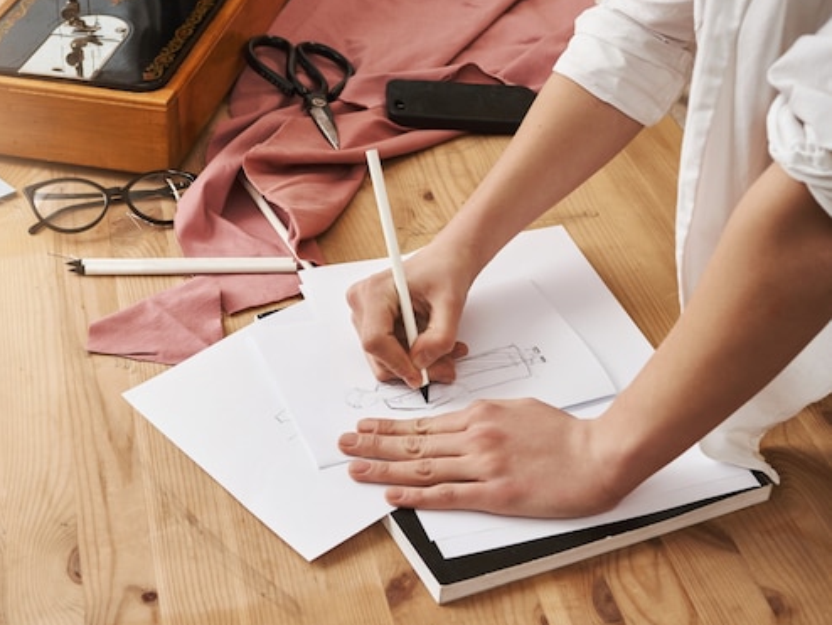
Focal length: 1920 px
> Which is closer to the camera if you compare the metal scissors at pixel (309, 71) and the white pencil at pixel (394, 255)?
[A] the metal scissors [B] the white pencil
B
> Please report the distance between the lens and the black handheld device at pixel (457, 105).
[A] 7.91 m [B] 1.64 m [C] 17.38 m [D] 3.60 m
B
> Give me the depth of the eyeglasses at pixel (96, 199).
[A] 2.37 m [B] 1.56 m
B
